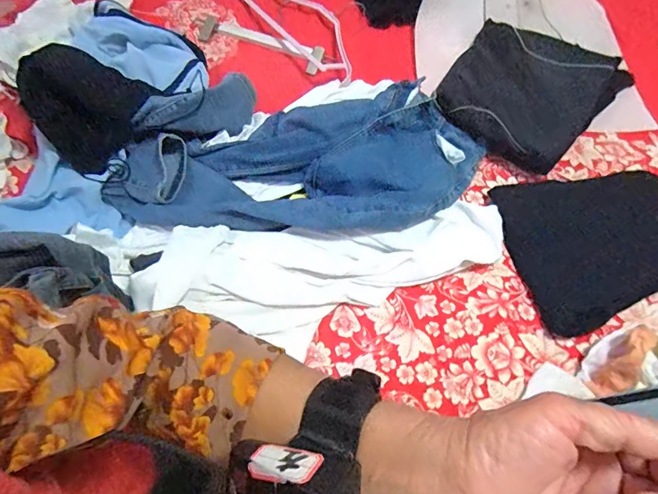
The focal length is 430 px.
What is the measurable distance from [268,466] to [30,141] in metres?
0.73

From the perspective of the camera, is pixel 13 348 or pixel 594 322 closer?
pixel 13 348

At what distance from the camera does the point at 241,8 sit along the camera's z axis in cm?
96.0

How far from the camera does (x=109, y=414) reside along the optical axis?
25.3 cm

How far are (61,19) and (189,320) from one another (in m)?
0.73

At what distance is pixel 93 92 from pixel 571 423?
32.17 inches

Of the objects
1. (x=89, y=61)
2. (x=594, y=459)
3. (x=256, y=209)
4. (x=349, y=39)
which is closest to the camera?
(x=594, y=459)

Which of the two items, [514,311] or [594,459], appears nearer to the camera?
[594,459]

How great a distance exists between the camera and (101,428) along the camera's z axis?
24.9cm

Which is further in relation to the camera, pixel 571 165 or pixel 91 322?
pixel 571 165

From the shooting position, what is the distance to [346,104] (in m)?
0.72

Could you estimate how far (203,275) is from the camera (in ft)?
1.87

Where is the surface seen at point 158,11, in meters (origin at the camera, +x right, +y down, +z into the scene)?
(-0.360, -0.498, 0.894)

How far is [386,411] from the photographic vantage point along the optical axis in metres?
0.24

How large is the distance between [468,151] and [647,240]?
0.995 feet

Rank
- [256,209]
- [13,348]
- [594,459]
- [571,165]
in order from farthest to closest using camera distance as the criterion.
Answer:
[571,165], [256,209], [594,459], [13,348]

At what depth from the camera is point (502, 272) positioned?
670 millimetres

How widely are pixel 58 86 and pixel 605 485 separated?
2.812ft

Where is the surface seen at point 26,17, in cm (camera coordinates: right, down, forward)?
(-54.1, -41.1, 75.4)

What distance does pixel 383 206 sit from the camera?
24.49 inches

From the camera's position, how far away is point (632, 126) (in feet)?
2.73

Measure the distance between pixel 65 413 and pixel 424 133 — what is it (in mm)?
646

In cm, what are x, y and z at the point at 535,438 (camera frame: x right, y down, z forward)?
(9.7, 9.0, 20.9)
